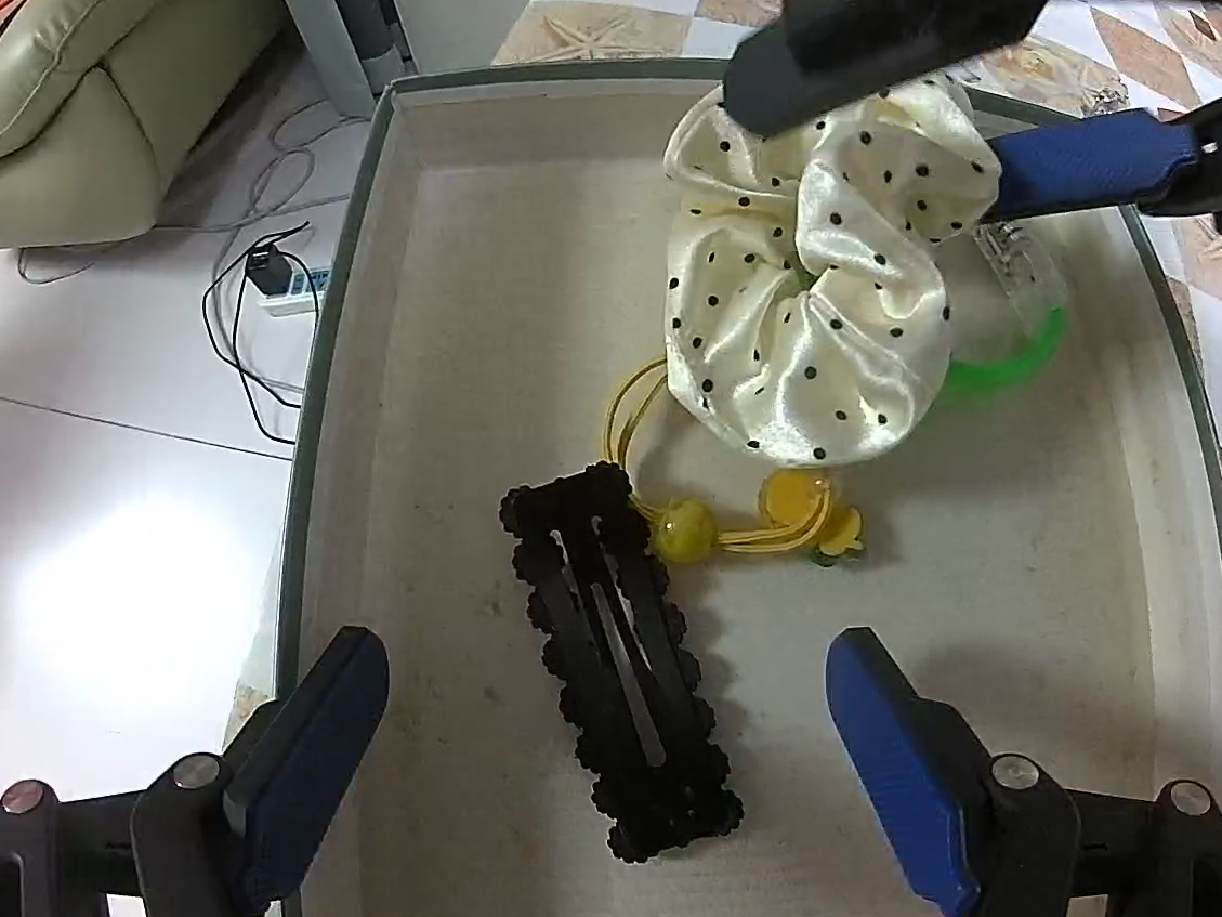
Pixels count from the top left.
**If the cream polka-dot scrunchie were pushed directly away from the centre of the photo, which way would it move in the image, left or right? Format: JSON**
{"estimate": "right"}

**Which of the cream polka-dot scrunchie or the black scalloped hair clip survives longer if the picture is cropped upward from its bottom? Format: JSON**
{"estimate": "the cream polka-dot scrunchie"}

